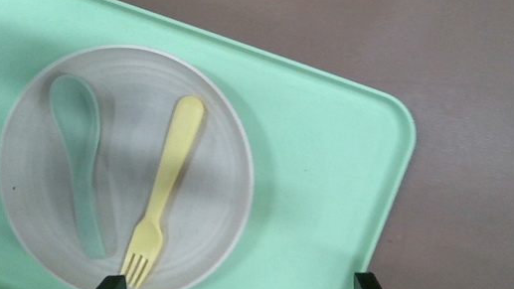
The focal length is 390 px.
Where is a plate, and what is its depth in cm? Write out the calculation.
Position in the image: (137, 80)
Edge pixels: (125, 46), (125, 250)
Span in pixels = 250 - 46 = 204 px
True span: about 16.4 cm
Distance = focal length * true span / span in pixels = 390 * 16.4 / 204 = 31.4 cm
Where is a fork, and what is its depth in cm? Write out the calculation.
Position in the image: (146, 243)
Edge pixels: (131, 286), (195, 96)
Span in pixels = sqrt((195 - 131)^2 + (286 - 96)^2) = 200 px
True span: about 16.2 cm
Distance = focal length * true span / span in pixels = 390 * 16.2 / 200 = 31.6 cm
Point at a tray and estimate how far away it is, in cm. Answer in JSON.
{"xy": [331, 140], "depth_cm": 30.4}
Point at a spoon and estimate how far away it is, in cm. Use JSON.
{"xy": [71, 95], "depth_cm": 29.0}
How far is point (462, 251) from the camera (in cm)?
31.0
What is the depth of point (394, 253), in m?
0.31
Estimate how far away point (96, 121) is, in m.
0.29
